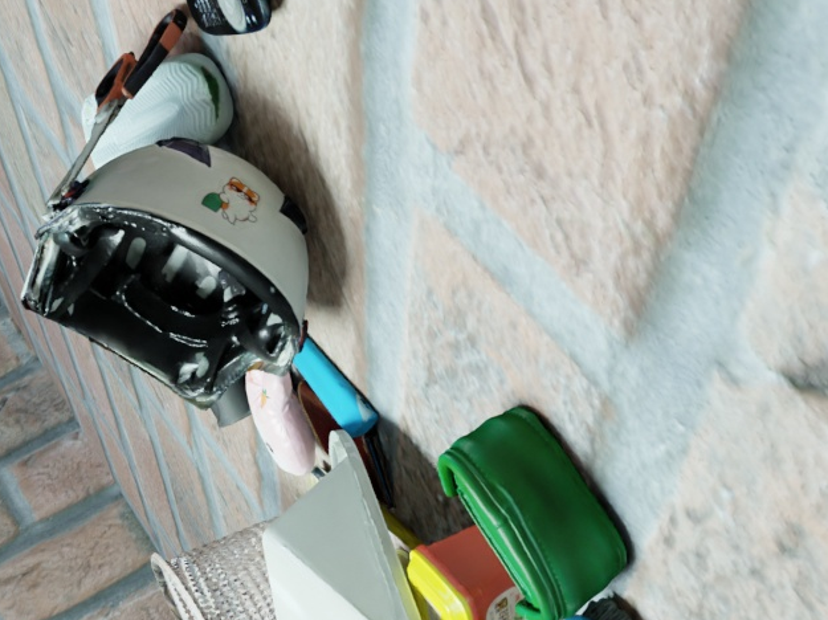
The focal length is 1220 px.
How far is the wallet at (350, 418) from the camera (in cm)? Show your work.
Endpoints: (331, 369), (393, 507)
Physical size: about 14.2 cm
Apparent size = sqrt((393 - 331)^2 + (507 - 369)^2) = 151 px
Distance from the camera = focal length * physical size / apparent size = 1220 * 14.2 / 151 = 114.7 cm
